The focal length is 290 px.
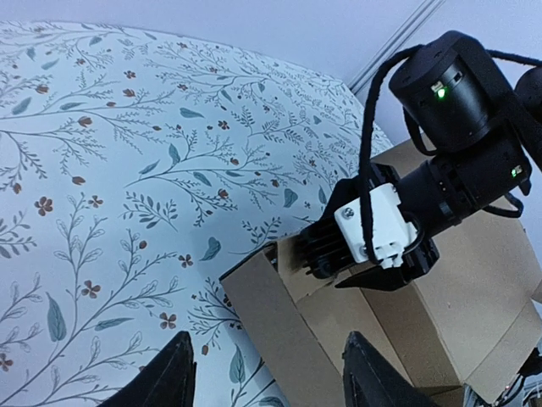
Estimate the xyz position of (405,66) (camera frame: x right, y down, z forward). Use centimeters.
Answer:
(9.6, -9.3, 17.3)

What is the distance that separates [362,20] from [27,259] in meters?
0.748

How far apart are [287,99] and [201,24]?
0.688ft

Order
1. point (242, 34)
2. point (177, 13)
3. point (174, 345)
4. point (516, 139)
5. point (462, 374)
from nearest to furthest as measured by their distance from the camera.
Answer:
1. point (174, 345)
2. point (516, 139)
3. point (462, 374)
4. point (177, 13)
5. point (242, 34)

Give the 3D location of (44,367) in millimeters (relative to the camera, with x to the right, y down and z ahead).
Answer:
(-146, 110, 126)

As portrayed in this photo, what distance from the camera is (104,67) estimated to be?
0.300m

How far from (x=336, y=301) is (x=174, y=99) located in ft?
1.006

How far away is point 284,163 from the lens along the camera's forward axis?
382mm

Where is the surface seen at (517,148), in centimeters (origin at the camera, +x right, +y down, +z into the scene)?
(16.9, -3.4, 14.4)

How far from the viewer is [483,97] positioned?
138 millimetres

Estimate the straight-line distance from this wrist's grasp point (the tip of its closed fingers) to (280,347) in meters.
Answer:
0.092

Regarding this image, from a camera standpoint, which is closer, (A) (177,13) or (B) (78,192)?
(B) (78,192)

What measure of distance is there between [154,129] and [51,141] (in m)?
0.113

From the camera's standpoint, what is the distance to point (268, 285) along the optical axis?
176 mm

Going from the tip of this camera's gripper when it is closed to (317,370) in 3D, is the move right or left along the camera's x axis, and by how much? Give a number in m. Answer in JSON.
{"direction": "right", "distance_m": 0.030}

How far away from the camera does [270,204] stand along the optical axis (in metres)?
0.324

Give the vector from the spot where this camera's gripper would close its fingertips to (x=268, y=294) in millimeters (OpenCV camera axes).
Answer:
(0, 8, 83)

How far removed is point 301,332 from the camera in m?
0.164

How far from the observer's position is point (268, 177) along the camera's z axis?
0.348m

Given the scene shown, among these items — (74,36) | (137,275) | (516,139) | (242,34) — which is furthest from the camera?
(242,34)

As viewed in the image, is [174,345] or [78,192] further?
[78,192]

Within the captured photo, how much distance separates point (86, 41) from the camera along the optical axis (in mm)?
307

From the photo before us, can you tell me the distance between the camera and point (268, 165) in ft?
1.189

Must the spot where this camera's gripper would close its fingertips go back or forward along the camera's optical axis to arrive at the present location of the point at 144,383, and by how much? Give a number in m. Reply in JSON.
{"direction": "back", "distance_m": 0.033}

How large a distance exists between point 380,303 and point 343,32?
1.952 ft

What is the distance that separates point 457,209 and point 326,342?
0.172 meters

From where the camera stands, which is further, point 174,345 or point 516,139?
point 516,139
